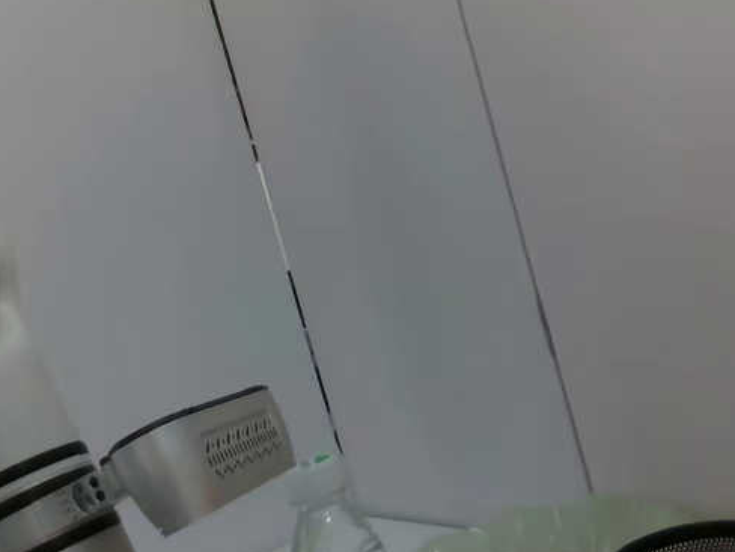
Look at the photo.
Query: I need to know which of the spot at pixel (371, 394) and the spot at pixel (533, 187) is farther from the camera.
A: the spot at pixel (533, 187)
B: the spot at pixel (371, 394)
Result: B: the spot at pixel (371, 394)
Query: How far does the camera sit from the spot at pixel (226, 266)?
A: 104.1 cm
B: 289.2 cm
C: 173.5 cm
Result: A: 104.1 cm
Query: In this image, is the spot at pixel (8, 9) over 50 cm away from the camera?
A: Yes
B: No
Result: A: Yes
